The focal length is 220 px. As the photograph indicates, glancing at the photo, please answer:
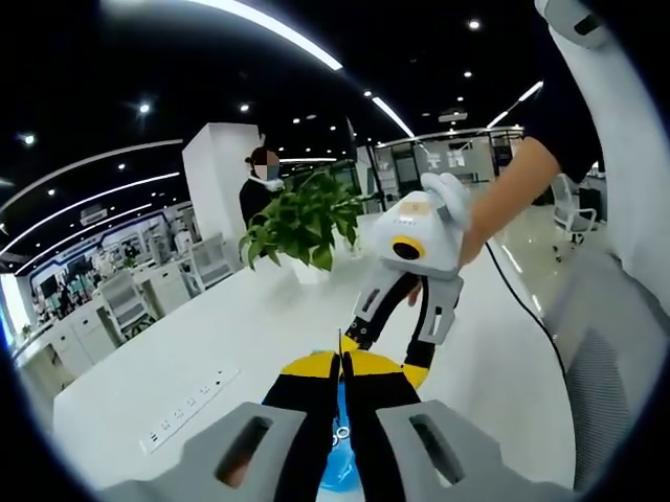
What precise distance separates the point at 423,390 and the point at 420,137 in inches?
246.05

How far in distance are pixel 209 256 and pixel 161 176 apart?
11.073 feet

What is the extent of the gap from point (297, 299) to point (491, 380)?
0.540m

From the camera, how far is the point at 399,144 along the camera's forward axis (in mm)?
5240

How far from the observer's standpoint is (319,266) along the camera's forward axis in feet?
2.035

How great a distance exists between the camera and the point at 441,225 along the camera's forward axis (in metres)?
0.150

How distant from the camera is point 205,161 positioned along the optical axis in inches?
107.83

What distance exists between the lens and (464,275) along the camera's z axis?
1.724 ft

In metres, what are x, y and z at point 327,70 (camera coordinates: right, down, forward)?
(-0.183, -2.691, 2.469)

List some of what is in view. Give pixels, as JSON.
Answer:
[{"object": "tweezers", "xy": [340, 361]}]

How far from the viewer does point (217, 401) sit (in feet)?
0.941

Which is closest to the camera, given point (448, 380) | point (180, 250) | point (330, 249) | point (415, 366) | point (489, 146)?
point (415, 366)

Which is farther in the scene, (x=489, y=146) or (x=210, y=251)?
(x=489, y=146)

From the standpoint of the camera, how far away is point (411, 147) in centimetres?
510.8

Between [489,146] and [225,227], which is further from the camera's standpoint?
[489,146]

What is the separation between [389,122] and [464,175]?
93.11 inches

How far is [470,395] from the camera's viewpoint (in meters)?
0.214

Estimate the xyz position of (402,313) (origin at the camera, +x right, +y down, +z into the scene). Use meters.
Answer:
(0.137, 0.134, 0.454)
